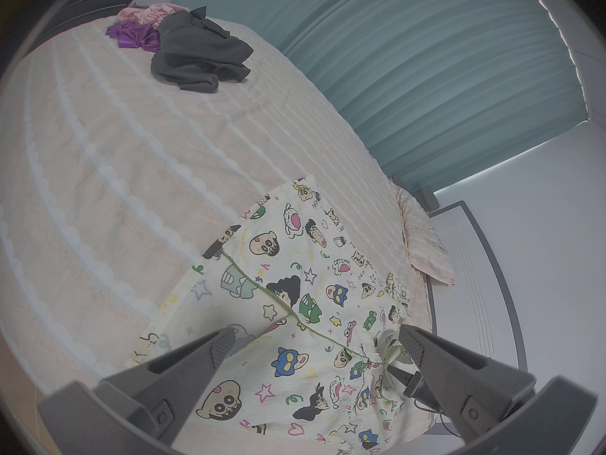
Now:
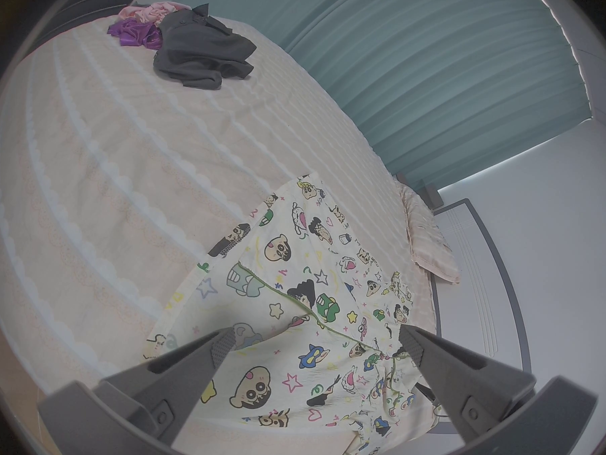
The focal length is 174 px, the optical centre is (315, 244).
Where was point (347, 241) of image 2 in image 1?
[342, 244]
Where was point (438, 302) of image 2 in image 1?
[434, 303]
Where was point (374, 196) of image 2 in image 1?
[370, 198]
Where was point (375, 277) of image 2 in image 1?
[370, 279]
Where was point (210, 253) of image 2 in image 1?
[205, 255]
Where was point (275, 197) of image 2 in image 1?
[268, 197]
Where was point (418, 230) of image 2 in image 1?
[414, 232]
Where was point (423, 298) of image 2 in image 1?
[418, 300]
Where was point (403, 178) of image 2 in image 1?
[399, 181]
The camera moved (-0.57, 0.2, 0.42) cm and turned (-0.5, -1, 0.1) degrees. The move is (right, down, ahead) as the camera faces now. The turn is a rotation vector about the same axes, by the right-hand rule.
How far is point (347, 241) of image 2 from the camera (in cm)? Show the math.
Match in image 1: (342, 244)
Lens distortion: small
Without the rotation = (342, 244) rotated by (0.5, 1, -0.1) degrees = (345, 242)
Shift in x = 345 − 347 = -2 px, too small to triangulate
Depth ≈ 38.6 cm
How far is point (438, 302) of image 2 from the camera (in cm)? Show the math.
Match in image 1: (434, 303)
Lens distortion: too large to triangulate
Depth ≈ 84.7 cm
